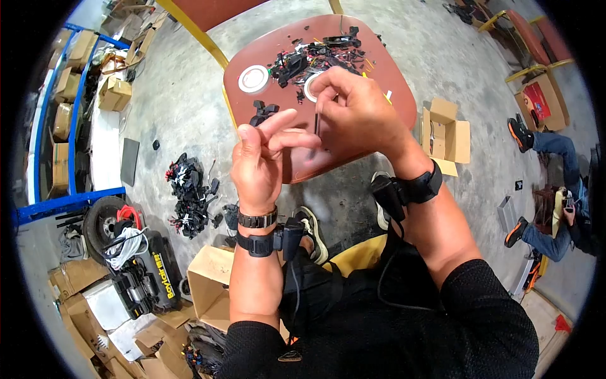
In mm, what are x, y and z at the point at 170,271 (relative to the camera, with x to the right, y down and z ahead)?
(-855, 493, 911)

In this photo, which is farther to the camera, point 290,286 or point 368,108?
point 290,286

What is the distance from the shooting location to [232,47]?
81.9cm

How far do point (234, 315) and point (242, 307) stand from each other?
29mm

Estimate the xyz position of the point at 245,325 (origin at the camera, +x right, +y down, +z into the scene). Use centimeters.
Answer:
(-10.1, 21.4, 24.7)

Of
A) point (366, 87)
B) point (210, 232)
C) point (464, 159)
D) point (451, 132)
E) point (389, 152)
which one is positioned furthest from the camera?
point (210, 232)

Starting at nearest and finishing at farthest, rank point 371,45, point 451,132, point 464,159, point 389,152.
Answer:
point 389,152 < point 371,45 < point 464,159 < point 451,132

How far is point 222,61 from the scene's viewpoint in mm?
414

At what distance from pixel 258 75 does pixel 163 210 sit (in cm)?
106.3

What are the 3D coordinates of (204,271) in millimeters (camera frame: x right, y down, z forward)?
(-403, 307, 634)

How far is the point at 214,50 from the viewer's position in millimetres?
378

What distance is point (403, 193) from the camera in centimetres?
23.8

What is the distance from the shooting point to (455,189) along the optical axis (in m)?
0.759

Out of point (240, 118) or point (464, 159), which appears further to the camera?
point (464, 159)

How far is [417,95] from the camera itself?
73.6 cm

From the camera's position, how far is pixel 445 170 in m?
0.653

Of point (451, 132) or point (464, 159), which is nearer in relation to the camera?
point (464, 159)

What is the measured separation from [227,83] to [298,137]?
1.030 ft

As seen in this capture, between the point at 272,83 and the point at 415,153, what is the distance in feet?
1.049

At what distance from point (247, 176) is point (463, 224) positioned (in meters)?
0.303

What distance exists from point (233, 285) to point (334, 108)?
31.5 cm

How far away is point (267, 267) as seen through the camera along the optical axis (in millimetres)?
290

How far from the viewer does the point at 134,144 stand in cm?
93.4
